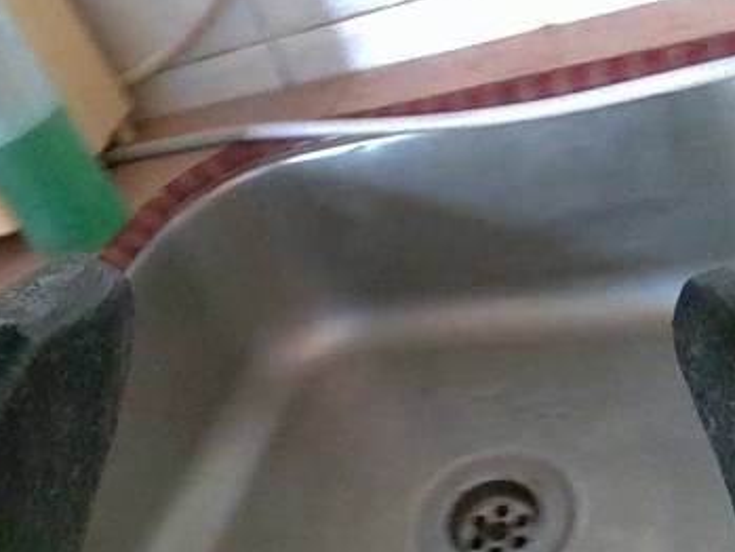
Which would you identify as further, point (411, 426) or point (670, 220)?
point (411, 426)

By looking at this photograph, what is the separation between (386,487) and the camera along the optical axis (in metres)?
0.50

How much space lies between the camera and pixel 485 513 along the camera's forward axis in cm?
45.9

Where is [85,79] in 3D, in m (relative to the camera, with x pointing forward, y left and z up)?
(0.583, 0.198, 0.138)

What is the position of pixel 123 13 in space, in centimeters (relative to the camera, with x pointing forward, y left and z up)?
(60.5, 17.9, 19.2)

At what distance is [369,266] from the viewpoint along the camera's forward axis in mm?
554

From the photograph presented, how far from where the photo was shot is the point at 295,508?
0.51 metres

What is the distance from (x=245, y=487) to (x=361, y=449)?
2.97 inches

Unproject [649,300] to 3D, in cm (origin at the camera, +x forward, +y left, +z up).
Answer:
(49.2, -16.1, -1.3)

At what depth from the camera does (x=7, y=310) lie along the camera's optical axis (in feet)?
0.26

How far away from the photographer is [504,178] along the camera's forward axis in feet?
1.56

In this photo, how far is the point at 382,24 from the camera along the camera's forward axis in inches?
21.39

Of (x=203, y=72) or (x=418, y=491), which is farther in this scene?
(x=203, y=72)

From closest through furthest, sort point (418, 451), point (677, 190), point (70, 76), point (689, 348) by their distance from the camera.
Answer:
1. point (689, 348)
2. point (677, 190)
3. point (418, 451)
4. point (70, 76)

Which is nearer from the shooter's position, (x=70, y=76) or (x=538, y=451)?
(x=538, y=451)

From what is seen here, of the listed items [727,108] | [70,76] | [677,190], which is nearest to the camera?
[727,108]

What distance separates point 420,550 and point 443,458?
0.06 m

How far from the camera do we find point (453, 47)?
53.5 cm

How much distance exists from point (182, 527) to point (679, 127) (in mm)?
351

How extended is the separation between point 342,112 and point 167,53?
163 mm

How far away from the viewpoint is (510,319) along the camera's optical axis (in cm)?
53.3

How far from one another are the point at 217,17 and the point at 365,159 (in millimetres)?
170

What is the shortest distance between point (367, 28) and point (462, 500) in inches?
11.76
